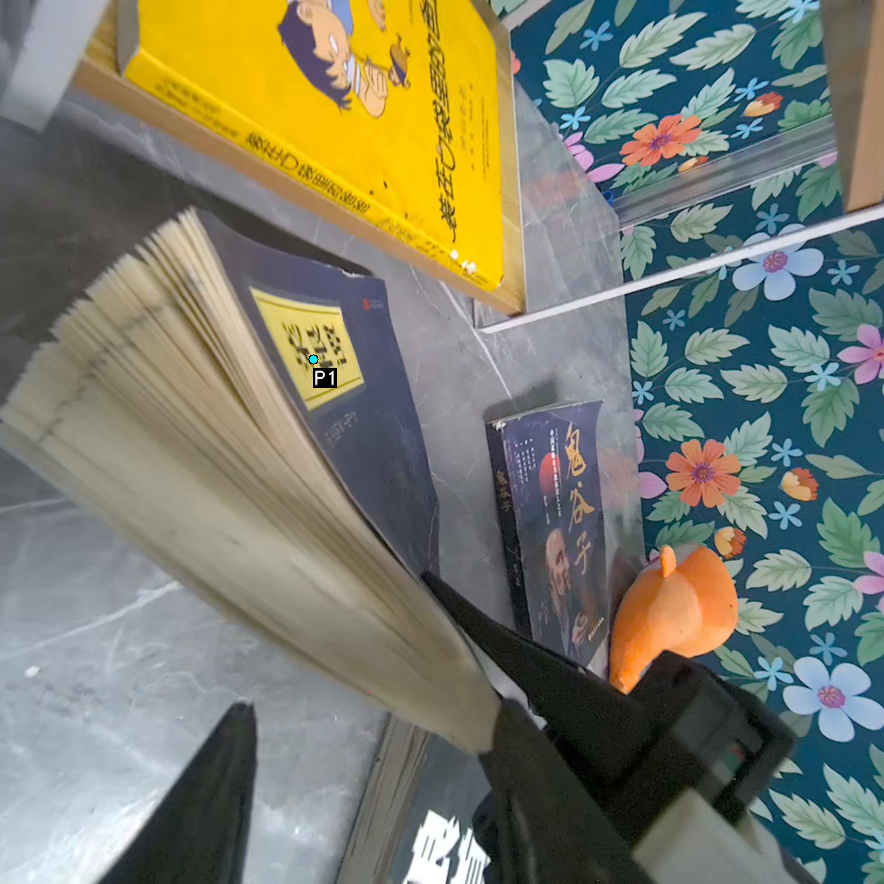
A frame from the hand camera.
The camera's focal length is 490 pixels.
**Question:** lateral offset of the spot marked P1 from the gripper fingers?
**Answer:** 23 mm to the left.

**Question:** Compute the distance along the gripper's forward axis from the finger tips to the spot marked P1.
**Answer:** 119 mm.

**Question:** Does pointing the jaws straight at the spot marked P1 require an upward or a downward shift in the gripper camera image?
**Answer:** Up.

